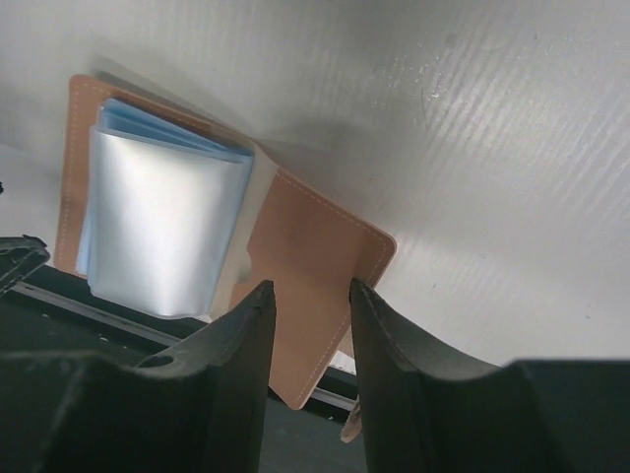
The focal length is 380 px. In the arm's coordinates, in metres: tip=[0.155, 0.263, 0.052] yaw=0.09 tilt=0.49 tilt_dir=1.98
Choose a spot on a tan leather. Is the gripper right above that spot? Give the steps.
Tan leather: at (309, 246)
Going straight down, the gripper lands at: (326, 255)
Gap right in the image ≈ -0.008 m
Gap up in the image ≈ 0.002 m
Image right, in the arm's axes = (cos(yaw), sin(yaw)) = (cos(0.09), sin(0.09)) = (0.996, 0.090)
Image up, in the arm's axes = (-sin(yaw), cos(yaw)) = (-0.090, 0.996)
Move = gap right · image right + gap up · image up = -0.008 · (0.996, 0.090) + 0.002 · (-0.090, 0.996) = (-0.008, 0.001) m
Target = tip + move = (0.155, 0.263) + (-0.008, 0.001) = (0.147, 0.264) m
Length of the move = √((-0.008)² + 0.001²) = 0.008 m
Lined up (within 0.02 m)? 0.008 < 0.02, so yes
